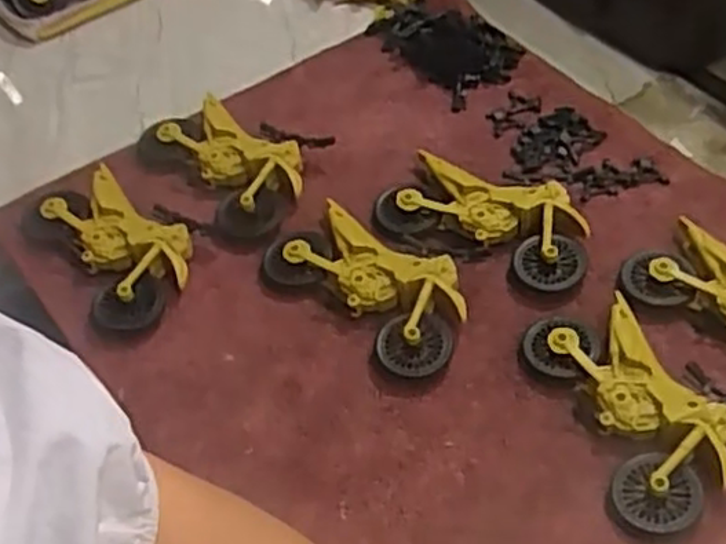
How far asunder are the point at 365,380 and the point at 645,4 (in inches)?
12.12

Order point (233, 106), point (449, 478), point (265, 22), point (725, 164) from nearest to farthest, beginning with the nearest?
1. point (449, 478)
2. point (725, 164)
3. point (233, 106)
4. point (265, 22)

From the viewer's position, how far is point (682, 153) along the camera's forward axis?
0.50m

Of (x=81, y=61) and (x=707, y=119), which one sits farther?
(x=81, y=61)

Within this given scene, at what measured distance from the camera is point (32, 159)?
53.0cm

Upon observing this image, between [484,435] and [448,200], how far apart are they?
0.456ft

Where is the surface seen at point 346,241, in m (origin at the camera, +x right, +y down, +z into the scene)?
(-0.009, -0.015, 0.450)

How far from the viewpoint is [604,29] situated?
591mm

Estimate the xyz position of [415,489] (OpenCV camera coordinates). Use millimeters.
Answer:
(23, 97, 376)

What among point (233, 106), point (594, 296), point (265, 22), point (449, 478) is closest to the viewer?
point (449, 478)

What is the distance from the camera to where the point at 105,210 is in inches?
18.62

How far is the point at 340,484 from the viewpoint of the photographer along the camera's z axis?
38.0cm

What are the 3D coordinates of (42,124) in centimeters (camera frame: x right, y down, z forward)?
(-20.4, -9.3, 55.7)

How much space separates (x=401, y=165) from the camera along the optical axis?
50.4 centimetres

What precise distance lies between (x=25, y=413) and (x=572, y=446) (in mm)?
247

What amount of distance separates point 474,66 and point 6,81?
1.017 ft

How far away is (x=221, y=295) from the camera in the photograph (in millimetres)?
454

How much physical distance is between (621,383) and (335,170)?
0.21 metres

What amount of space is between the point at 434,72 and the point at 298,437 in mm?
265

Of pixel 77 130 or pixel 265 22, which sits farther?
pixel 265 22

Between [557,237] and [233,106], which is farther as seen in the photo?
[233,106]

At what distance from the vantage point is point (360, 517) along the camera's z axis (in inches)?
14.59

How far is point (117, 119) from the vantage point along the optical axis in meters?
0.56
